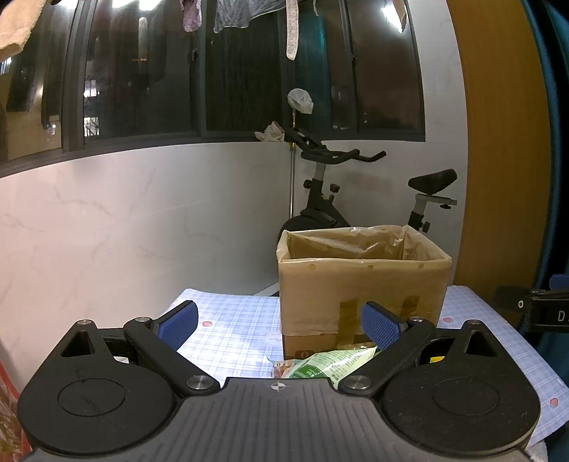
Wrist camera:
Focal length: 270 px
1. Is the point at (436,88) less than 49 centimeters away from where the picture was taken? Answer in JSON.
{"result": false}
2. Do you think the point at (155,227) or the point at (405,376) is closer to the camera? Answer in JSON.
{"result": "point at (405,376)"}
3. What is the depth value of the point at (210,60), in centimetres? Answer in JSON.
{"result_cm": 124}
4. The point at (449,144) is it farther from camera than the point at (336,69)? Answer in JSON.
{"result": false}
5. Work out how far the point at (440,302) is from the camera's viewpoint. Measure in centimetres. Answer in JSON.
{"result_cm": 32}
6. How distant is the point at (210,60) from the point at (440,302), in centimetres? Answer in JSON.
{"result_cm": 154}
7. Estimate how far the point at (436,88) lies from the point at (405,376) in the physical scene. Measure in centimetres. Answer in JSON.
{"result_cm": 151}
